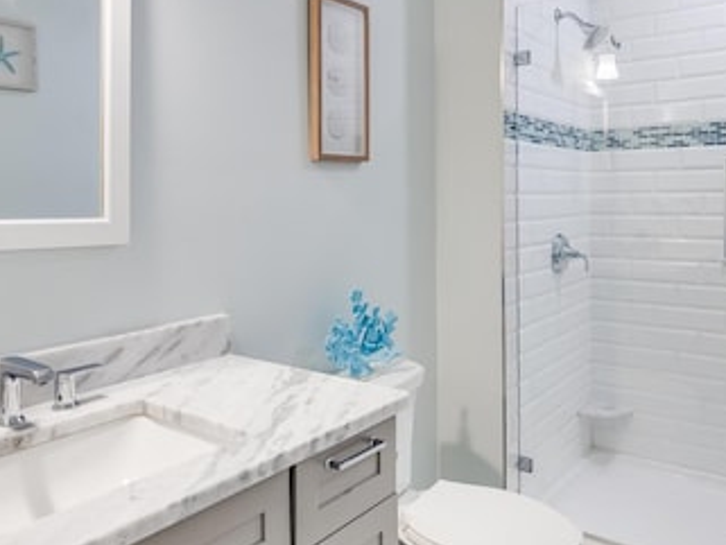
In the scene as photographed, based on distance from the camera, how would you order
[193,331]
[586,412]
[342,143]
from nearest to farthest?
[193,331] → [342,143] → [586,412]

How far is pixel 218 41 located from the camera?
1.62 m

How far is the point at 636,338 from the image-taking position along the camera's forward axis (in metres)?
2.78

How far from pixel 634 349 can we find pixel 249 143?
1869 mm

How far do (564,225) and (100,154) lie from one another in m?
1.87

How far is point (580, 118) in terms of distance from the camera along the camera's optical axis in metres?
2.69

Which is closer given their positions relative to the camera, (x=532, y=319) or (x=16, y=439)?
(x=16, y=439)

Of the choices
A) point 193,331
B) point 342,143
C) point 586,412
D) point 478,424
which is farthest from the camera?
point 586,412

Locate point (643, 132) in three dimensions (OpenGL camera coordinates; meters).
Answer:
(1.13, 0.57, -2.67)

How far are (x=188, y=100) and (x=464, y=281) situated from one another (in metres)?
1.25

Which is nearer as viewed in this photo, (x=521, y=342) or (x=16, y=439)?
(x=16, y=439)

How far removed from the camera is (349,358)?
1.88m

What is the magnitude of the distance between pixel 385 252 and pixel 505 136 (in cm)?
59

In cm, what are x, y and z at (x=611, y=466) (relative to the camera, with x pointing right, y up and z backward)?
(101, -77, -284)

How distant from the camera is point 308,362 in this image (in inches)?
76.9

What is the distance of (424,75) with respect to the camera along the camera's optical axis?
237 cm

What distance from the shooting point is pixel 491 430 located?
2.46m

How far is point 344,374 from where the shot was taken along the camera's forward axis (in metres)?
1.89

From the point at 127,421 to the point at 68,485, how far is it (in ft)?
0.47

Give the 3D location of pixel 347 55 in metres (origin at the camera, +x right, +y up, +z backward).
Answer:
(-0.05, 0.65, -1.97)

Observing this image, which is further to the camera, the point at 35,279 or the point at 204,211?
the point at 204,211

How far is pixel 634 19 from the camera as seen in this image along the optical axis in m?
2.56

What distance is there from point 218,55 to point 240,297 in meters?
0.60
